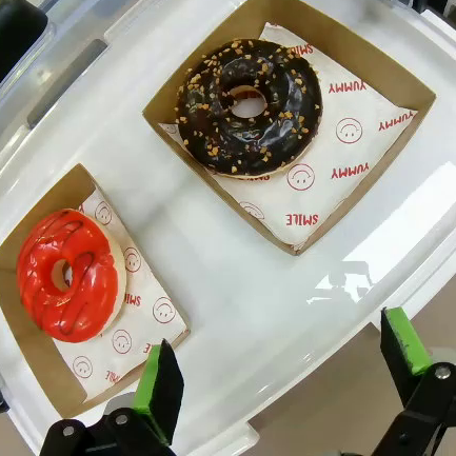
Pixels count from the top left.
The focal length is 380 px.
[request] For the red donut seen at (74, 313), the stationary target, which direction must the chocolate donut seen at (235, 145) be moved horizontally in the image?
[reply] Left
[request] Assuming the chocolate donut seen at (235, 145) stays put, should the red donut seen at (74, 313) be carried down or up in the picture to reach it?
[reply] Up
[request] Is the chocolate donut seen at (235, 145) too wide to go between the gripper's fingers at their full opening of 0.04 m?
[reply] Yes
